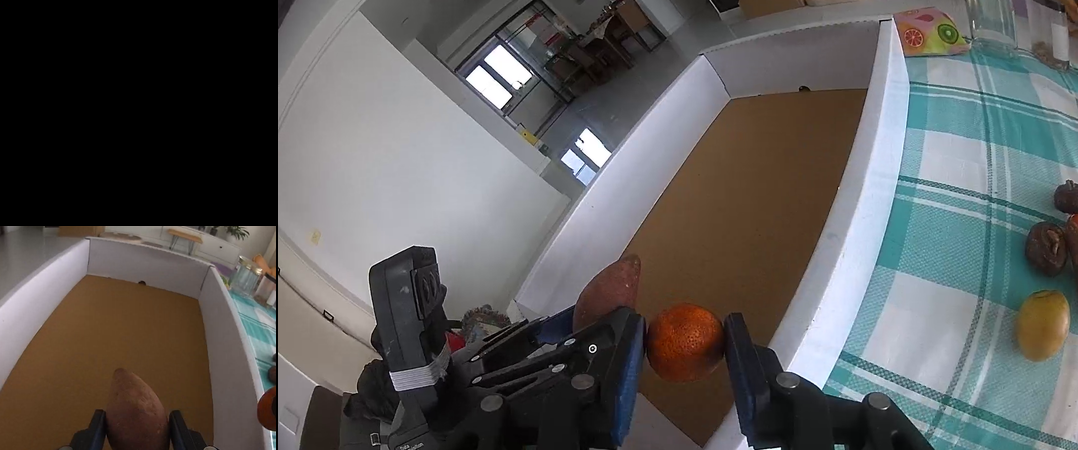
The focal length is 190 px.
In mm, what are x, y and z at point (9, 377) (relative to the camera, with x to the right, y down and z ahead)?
(-173, 46, 208)

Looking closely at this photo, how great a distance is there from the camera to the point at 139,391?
10.8cm

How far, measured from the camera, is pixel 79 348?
0.875 ft

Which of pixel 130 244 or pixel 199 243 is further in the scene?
pixel 199 243

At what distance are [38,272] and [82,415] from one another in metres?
0.21

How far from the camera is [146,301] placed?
387 mm

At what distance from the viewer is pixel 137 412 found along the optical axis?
3.78 inches

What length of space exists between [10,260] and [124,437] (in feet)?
8.32

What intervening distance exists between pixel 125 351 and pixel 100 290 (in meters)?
0.17

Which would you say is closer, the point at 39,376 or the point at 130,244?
the point at 39,376

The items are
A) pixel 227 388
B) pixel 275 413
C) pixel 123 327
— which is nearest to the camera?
pixel 275 413

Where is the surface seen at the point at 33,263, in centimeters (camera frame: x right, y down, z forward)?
(-111.8, -85.8, 173.5)

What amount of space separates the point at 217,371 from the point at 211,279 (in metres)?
0.21

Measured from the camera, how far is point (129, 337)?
0.30 m

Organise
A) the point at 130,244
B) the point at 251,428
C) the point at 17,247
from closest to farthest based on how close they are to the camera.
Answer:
the point at 251,428
the point at 130,244
the point at 17,247

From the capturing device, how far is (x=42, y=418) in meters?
0.18

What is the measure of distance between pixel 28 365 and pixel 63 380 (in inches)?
2.30

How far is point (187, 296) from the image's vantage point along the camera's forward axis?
0.44m

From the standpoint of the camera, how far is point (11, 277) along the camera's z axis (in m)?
1.51

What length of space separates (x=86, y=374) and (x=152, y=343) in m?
0.12

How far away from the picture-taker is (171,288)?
420 mm

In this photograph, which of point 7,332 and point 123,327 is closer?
point 7,332

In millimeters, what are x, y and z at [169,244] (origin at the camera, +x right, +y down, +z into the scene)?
(450, -1386, 2523)
